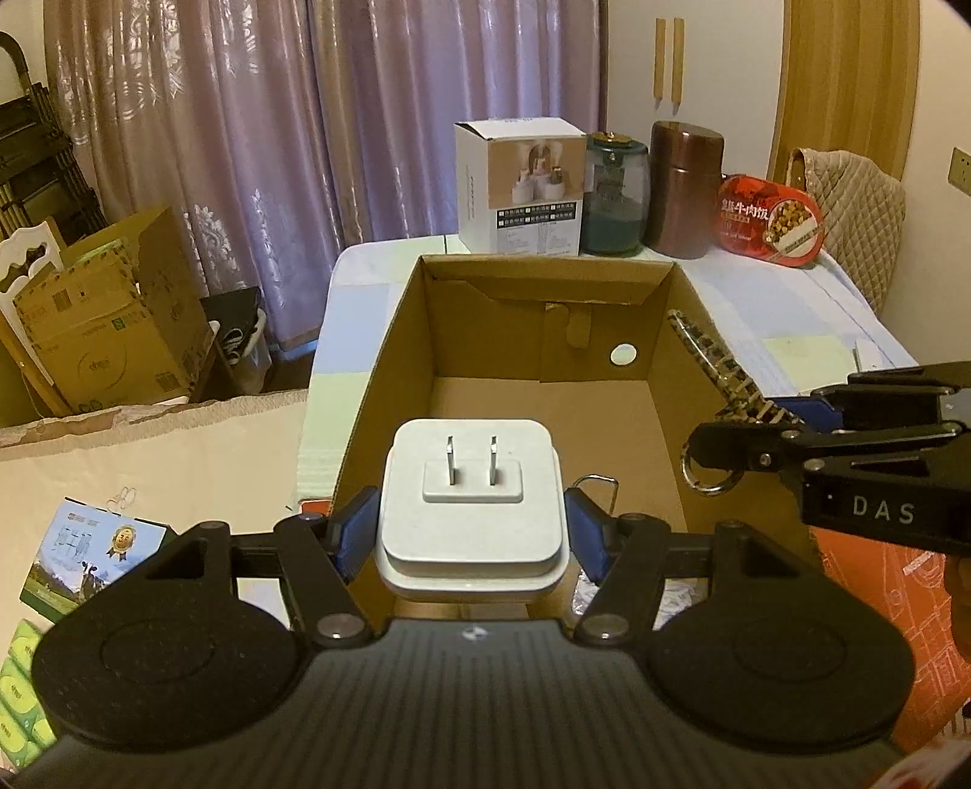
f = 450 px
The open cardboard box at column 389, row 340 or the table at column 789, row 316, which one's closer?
the open cardboard box

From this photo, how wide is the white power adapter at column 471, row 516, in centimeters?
5.4 cm

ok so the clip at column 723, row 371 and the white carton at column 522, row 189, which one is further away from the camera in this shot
the white carton

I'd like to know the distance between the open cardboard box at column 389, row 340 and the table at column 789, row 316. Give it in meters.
0.529 m

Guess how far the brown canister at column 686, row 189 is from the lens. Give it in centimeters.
54.3 cm

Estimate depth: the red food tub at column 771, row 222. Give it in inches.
22.5 in

